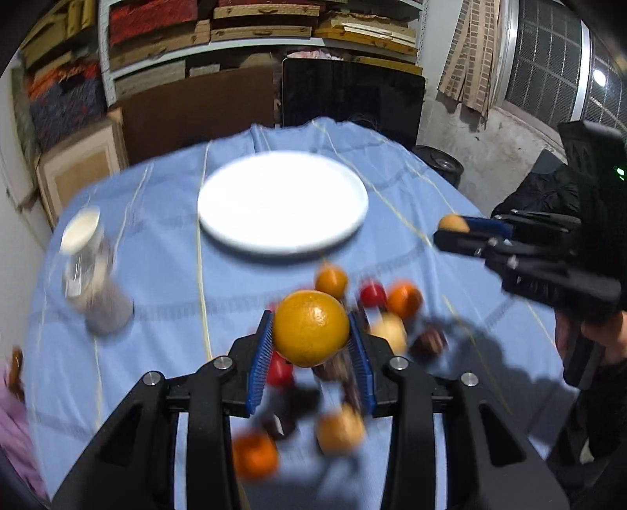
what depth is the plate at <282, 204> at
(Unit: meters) 0.366 m
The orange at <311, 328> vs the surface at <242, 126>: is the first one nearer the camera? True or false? true
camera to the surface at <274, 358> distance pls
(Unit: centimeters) 20.0 cm
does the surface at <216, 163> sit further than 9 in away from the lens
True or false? true
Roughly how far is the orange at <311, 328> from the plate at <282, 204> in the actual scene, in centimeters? 29.2 cm
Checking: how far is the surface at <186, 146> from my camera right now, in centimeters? 105.1 cm
